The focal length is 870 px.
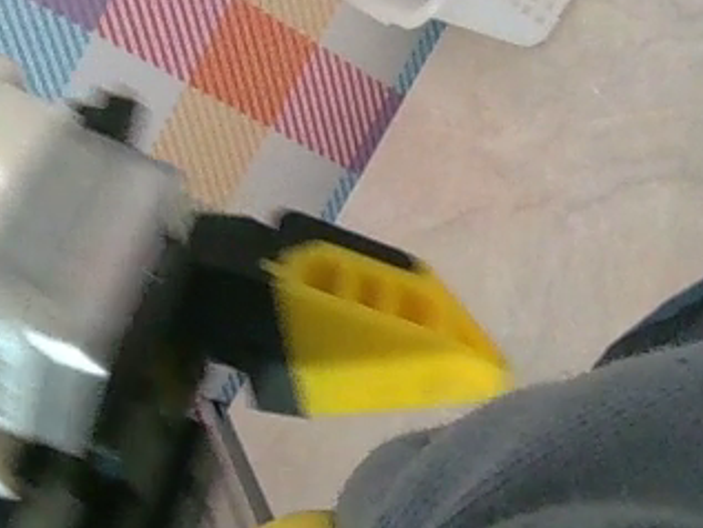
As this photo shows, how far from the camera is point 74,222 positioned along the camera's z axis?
5.84 inches

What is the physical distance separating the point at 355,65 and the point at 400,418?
35.6cm

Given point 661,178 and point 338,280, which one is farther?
point 661,178

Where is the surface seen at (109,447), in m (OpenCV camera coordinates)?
(-0.050, 0.038, 0.180)

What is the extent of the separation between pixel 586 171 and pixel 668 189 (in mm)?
67

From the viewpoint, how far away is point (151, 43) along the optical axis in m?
0.723

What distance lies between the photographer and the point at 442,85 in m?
0.710

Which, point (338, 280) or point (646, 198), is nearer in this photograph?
point (338, 280)

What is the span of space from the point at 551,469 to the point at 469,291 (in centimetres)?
50.3

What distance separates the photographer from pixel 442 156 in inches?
26.21

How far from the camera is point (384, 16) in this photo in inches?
23.13

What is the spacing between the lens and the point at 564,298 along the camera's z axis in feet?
1.630

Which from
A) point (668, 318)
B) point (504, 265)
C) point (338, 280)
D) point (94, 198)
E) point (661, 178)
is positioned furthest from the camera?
point (504, 265)

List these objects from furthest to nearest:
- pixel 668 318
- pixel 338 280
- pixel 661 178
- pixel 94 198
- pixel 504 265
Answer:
pixel 504 265
pixel 661 178
pixel 668 318
pixel 338 280
pixel 94 198

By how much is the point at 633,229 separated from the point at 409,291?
28.7 cm

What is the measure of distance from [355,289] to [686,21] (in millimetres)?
372

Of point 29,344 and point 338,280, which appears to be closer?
point 29,344

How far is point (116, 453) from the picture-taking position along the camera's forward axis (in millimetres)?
181

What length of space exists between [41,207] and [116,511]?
3.02 inches

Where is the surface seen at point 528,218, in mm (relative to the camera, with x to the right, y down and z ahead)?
(112, -29, 549)

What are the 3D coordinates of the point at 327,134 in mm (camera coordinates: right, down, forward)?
(-22, -121, 805)

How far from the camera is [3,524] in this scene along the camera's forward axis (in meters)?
0.195

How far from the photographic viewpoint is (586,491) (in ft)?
0.239
